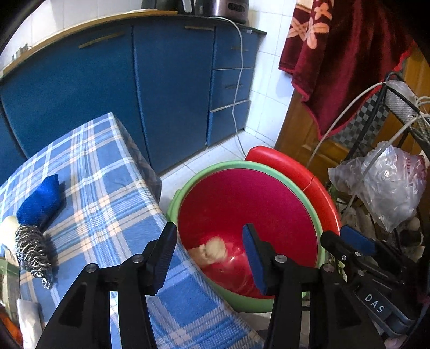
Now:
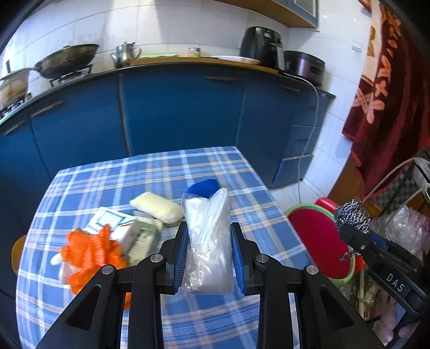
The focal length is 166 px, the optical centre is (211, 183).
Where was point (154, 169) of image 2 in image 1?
[22, 181]
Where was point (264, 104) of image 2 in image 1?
[166, 52]
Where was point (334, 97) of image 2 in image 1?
[264, 33]
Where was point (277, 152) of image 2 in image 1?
[201, 105]
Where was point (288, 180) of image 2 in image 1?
[225, 132]
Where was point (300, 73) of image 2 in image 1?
[216, 13]
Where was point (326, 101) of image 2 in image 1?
[255, 38]
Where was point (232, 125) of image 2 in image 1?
[128, 88]
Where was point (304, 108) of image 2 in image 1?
[225, 48]
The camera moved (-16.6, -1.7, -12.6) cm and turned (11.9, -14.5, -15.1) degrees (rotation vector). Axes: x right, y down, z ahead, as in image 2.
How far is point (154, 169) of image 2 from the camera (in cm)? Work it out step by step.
Match in image 1: (22, 181)
Lens distortion: too large to triangulate
Depth ≈ 36.9 cm
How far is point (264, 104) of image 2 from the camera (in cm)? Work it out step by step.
Match in image 1: (166, 52)
Lens distortion: too large to triangulate
Depth ≈ 67.6 cm
